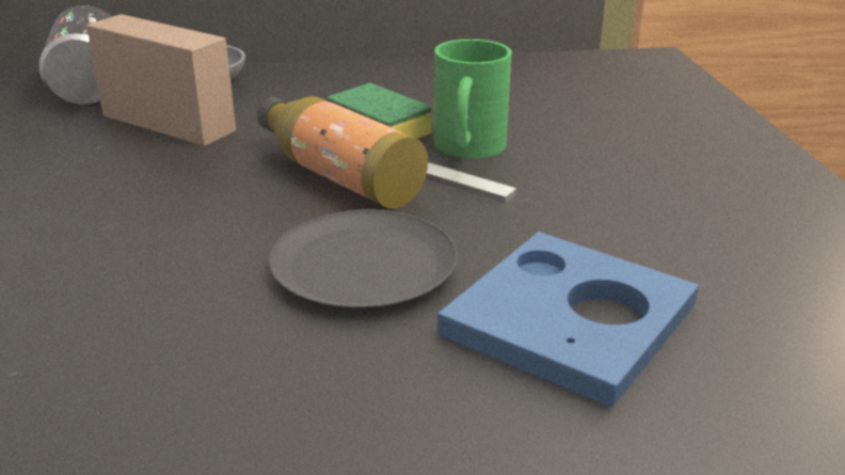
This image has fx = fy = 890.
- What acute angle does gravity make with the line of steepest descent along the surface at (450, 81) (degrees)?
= 0
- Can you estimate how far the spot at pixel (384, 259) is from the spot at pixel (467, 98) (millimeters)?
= 181
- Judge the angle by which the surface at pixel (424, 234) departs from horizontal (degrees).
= 26
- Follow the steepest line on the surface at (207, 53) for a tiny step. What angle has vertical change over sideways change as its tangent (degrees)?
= 90
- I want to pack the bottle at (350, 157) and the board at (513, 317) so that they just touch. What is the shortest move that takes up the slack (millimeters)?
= 122
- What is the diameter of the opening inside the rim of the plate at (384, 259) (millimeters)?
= 132
